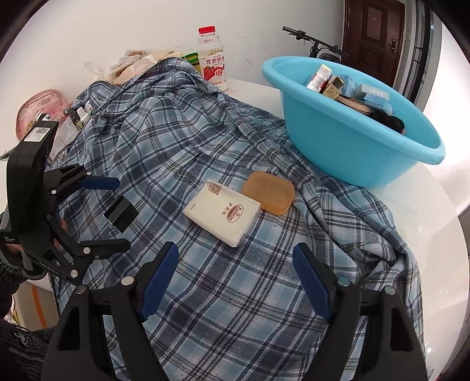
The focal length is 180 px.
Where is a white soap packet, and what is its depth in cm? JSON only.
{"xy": [219, 209], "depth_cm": 20.1}
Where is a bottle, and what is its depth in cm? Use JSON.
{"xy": [211, 57], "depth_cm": 33.6}
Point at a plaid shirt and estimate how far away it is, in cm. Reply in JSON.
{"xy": [235, 315], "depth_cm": 14.9}
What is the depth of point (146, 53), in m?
0.489
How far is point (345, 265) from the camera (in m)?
0.142
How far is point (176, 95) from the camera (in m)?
0.339
